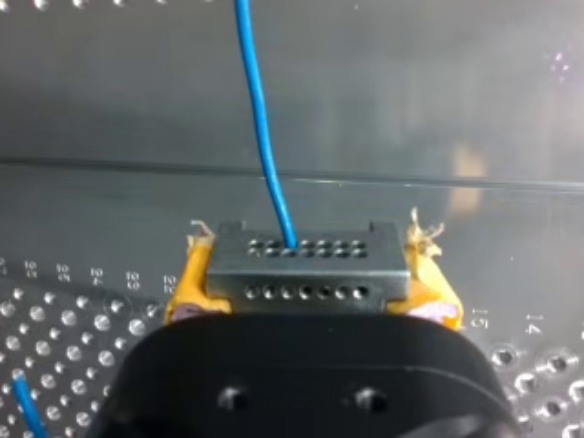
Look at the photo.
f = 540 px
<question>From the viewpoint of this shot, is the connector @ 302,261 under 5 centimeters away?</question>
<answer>no</answer>
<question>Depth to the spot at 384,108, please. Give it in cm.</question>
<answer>about 20.7 centimeters</answer>
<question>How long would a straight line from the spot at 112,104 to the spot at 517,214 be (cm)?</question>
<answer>about 17.5 centimeters</answer>
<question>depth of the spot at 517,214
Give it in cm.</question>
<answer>about 20.2 centimeters</answer>
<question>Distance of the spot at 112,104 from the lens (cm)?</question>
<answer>about 24.4 centimeters</answer>
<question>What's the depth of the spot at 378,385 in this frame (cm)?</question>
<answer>about 7.4 centimeters</answer>
